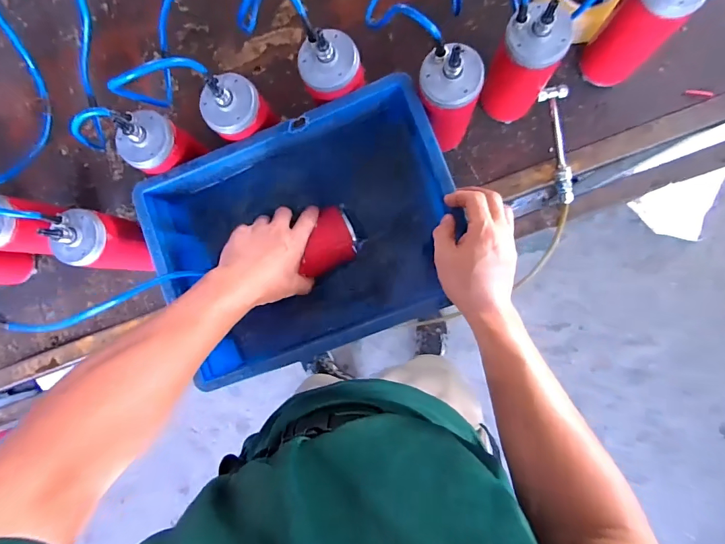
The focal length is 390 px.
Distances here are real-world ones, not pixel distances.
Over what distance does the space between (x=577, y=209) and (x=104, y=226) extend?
68.4cm

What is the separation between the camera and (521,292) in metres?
1.399

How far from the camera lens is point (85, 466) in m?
0.307

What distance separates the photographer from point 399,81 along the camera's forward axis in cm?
48.8

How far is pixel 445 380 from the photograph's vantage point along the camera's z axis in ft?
2.055

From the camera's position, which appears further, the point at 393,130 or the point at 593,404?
the point at 593,404

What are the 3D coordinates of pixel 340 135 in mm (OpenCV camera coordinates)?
(-31, -193, 556)

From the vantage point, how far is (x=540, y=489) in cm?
36.8

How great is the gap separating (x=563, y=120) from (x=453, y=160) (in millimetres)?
172

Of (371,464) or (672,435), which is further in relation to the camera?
(672,435)

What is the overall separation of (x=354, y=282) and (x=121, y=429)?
0.357 meters

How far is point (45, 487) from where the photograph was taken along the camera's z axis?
0.284m

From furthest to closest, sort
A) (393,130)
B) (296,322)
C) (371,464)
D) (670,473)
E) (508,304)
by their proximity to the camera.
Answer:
(670,473) → (296,322) → (393,130) → (508,304) → (371,464)

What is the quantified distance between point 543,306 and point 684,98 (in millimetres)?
877

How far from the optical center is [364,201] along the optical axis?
588 mm

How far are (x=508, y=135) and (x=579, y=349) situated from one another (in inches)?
37.83

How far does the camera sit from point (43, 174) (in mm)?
687

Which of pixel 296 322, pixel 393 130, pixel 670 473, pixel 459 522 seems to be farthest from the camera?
pixel 670 473

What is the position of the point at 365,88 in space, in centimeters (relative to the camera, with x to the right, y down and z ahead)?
(0.4, -23.4, 50.1)

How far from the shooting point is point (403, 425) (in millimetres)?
426

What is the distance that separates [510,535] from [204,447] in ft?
4.765

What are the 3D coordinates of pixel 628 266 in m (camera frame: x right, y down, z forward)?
(0.861, -0.016, 1.271)

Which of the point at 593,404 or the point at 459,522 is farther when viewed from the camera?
the point at 593,404
